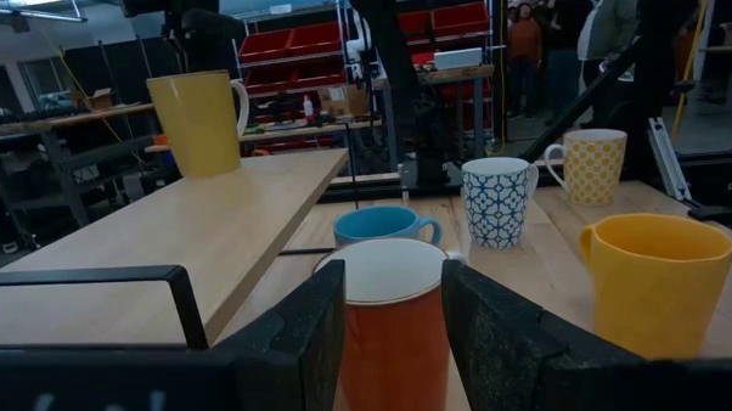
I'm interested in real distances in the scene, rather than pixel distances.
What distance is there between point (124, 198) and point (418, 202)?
10.589 feet

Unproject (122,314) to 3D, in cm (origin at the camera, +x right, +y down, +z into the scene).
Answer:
(-11.9, 5.3, 18.9)

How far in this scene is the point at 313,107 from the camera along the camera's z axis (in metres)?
3.15

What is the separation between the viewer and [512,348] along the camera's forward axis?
0.07 meters

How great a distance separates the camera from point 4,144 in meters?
2.99

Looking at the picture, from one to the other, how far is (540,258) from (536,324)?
1.469 feet

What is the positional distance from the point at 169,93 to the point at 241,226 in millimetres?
226

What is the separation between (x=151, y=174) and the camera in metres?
2.96

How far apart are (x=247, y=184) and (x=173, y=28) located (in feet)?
0.69

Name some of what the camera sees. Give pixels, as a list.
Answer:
- red-orange mug (392,325)

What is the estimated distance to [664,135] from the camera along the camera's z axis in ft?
2.14

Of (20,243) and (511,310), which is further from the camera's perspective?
(20,243)

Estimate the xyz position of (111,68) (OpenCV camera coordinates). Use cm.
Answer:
(-260.0, -139.5, 399.3)

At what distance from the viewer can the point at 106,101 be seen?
3546 mm

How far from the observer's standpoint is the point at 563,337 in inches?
2.53

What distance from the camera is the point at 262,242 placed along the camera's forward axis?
259 mm

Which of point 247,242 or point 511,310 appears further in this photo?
point 247,242
